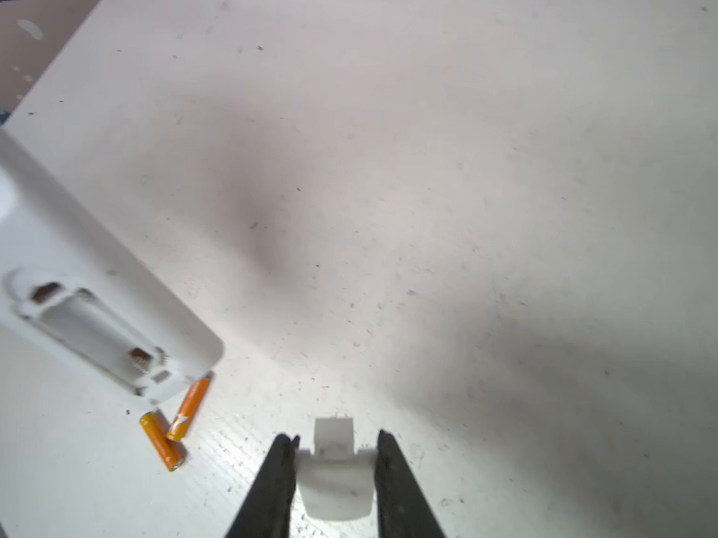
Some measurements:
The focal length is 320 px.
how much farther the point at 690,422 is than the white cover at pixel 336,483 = 8 cm
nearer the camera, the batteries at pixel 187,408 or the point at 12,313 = The point at 12,313
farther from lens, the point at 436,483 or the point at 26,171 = The point at 436,483
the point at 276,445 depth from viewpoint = 8 cm
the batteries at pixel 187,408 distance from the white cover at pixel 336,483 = 17 cm
